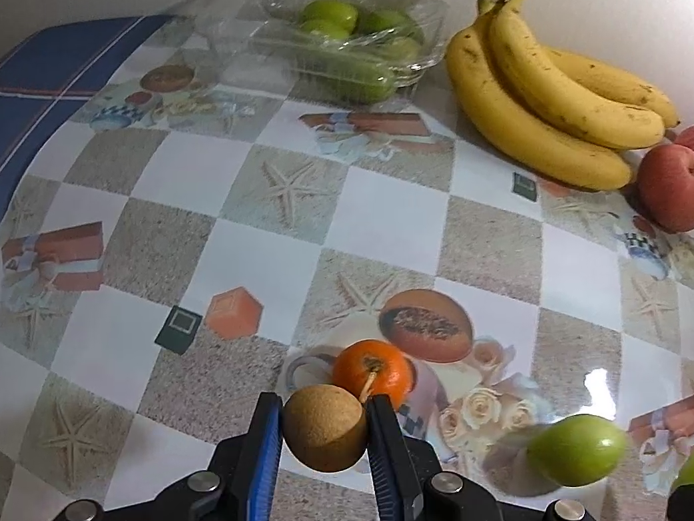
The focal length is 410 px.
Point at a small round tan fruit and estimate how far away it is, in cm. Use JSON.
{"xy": [325, 424], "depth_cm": 10.3}
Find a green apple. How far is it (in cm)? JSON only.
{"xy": [580, 448], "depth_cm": 15.7}
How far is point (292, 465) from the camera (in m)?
0.188
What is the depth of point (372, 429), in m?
0.102
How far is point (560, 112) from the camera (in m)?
0.228
